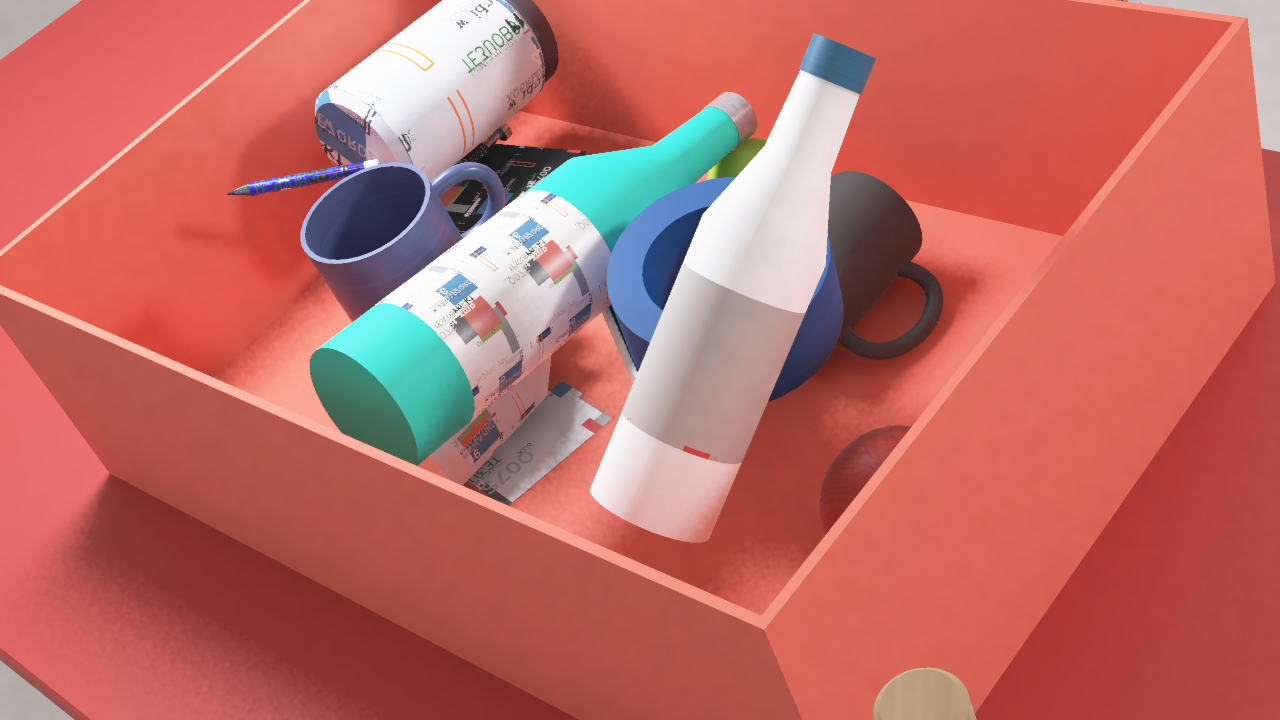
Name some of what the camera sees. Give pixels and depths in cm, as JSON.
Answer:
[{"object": "card", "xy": [540, 443], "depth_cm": 103.8}, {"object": "bottle", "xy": [733, 314], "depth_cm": 78.2}]

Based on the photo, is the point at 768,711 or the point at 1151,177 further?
the point at 1151,177

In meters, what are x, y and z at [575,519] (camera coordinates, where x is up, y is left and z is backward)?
(-0.088, 0.036, -0.984)

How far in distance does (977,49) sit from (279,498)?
1.468ft

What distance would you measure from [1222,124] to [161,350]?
66.9 centimetres

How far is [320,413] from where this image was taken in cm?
112.5

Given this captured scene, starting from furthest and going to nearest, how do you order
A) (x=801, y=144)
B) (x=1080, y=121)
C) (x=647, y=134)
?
(x=647, y=134)
(x=1080, y=121)
(x=801, y=144)

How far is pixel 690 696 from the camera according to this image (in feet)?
2.51

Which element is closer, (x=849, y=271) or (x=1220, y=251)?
(x=1220, y=251)

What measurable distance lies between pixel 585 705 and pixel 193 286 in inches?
17.77

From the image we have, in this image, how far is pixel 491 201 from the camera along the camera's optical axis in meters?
1.04

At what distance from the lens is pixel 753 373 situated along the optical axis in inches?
31.17

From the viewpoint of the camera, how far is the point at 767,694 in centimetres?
70.9

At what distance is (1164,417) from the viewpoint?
0.89 m

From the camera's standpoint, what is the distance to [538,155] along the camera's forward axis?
118.3cm

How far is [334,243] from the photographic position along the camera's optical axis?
1045 mm

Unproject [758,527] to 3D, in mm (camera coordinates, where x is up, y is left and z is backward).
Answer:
(-88, -62, -937)

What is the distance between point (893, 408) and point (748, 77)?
258 millimetres
